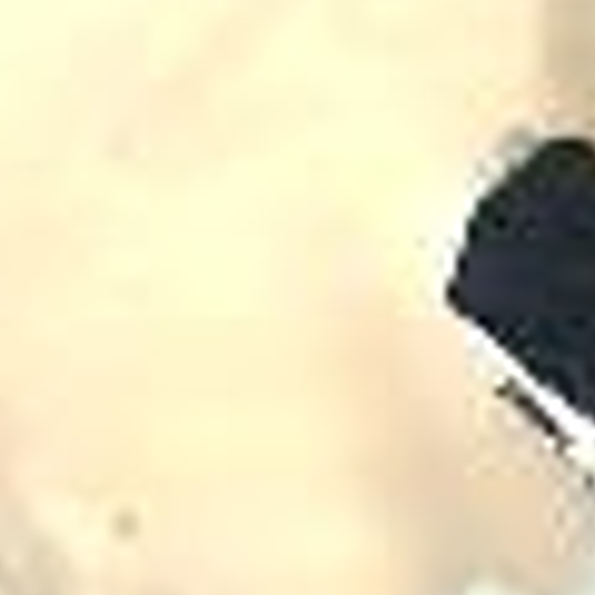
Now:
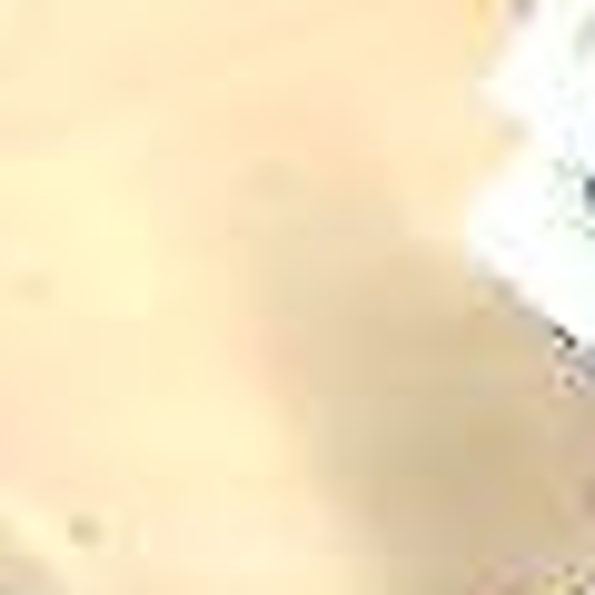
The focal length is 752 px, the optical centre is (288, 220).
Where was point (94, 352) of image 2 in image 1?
[177, 357]
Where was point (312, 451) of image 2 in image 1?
[360, 453]
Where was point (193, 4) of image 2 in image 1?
[320, 79]
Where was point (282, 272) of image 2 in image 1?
[360, 295]
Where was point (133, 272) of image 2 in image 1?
[230, 288]
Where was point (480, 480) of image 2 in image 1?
[501, 482]
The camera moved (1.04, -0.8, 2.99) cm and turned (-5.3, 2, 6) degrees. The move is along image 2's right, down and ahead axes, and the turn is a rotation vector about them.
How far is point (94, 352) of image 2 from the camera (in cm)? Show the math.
Match in image 1: (177, 357)
Lens distortion: small
With the camera's turn undone = (177, 357) rotated by (5.3, -2, -6) degrees = (163, 299)
Shift in x = 163 - 94 = 69 px
Pixels from centre = 163 - 288 = -125 px
Depth = (focal length · move right - pixels from centre · move ahead) / shift = (752 · 1.04 - (-125) · 2.99) / 69 = (782.08 - (-373.75)) / 69 = 1155.83 / 69 = 16.8 cm
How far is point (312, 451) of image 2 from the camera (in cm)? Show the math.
Match in image 1: (360, 453)
Lens distortion: too large to triangulate
Depth by eye ≈ 13.5 cm
